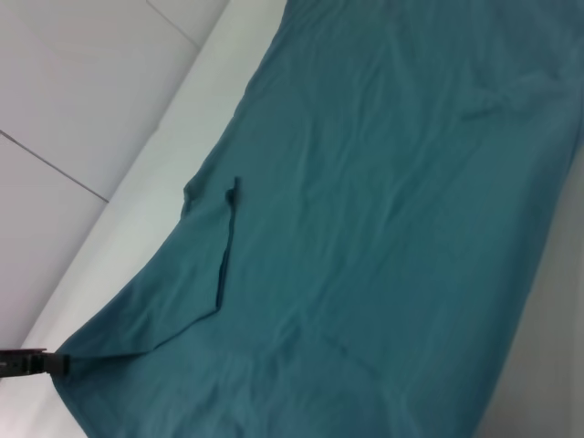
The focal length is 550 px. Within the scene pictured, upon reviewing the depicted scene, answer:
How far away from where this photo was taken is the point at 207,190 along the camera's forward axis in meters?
0.645

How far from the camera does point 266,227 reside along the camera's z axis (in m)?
0.487

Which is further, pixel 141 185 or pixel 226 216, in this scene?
pixel 141 185

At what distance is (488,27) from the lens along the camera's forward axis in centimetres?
40.7

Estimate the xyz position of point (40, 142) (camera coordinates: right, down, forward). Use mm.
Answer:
(-439, -135, 957)

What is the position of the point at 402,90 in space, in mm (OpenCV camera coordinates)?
(85, -105, 448)

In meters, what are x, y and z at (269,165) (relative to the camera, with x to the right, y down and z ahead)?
(-0.028, -0.056, 0.558)

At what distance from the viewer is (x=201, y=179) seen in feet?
2.192

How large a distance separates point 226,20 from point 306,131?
675mm

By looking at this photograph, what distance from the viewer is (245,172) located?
1.940ft

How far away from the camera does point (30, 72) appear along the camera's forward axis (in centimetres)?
95.2

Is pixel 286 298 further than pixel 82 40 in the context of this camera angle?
No

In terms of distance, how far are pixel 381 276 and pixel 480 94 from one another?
0.140m

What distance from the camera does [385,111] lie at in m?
0.450

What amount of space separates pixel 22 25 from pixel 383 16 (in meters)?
0.687

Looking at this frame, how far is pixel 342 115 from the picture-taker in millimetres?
500

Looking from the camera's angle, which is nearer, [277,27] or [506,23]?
[506,23]

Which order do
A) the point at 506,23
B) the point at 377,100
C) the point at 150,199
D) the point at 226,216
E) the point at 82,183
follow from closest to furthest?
the point at 506,23 < the point at 377,100 < the point at 226,216 < the point at 150,199 < the point at 82,183

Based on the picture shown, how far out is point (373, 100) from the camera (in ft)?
1.555

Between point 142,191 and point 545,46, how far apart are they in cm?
66.7

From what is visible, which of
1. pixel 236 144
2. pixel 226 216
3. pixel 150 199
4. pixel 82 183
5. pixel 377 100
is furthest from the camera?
pixel 82 183

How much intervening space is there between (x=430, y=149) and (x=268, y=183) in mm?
195

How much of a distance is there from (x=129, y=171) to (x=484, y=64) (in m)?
0.775
